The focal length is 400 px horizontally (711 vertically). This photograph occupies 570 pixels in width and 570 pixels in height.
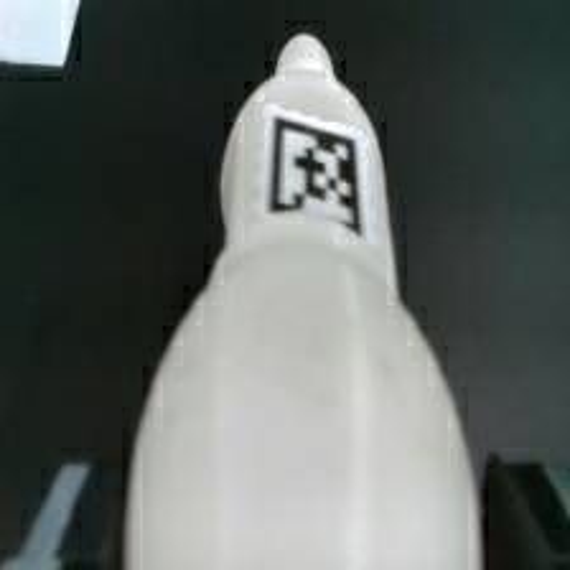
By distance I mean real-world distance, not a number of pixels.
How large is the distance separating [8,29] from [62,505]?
137 millimetres

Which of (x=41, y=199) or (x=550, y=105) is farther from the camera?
(x=550, y=105)

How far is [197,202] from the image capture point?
0.138 metres

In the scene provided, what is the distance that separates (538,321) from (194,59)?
0.137m

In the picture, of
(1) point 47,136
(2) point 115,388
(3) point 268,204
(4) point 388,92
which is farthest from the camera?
(4) point 388,92

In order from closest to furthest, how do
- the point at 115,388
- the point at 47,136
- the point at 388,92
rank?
the point at 115,388
the point at 47,136
the point at 388,92

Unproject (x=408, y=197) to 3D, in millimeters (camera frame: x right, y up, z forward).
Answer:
(44, 17, 147)

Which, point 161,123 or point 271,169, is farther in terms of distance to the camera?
point 161,123

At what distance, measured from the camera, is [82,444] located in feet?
0.349

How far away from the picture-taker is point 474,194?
0.151m

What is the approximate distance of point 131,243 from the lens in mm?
130

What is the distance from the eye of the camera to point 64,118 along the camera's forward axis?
14.5cm

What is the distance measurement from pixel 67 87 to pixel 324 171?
113 mm

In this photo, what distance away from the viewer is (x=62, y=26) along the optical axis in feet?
0.529

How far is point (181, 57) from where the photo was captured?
0.532 ft

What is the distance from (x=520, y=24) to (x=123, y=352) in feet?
0.630

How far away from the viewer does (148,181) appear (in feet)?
0.455

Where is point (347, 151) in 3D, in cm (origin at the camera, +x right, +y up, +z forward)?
(1.3, 1.6, 9.1)

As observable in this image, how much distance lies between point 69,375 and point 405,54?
146 millimetres

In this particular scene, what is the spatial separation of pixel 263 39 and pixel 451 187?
0.273ft

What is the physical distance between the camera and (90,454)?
0.106 m

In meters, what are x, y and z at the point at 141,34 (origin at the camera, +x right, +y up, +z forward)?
(-0.060, 0.056, 0.164)

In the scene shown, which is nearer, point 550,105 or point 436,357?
point 436,357
